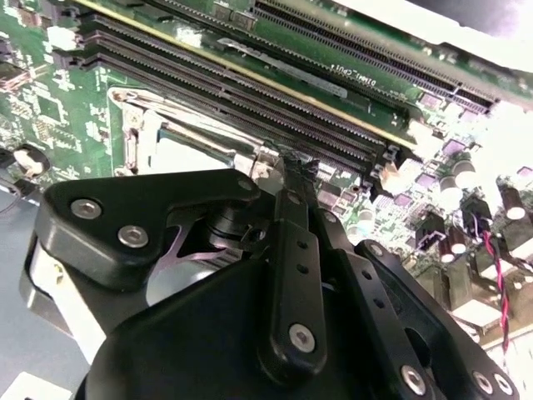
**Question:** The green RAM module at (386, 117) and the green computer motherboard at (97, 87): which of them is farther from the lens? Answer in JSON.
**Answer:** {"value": "green computer motherboard"}

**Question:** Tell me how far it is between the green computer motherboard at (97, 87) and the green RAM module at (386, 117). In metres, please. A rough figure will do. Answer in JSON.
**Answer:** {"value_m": 0.14}

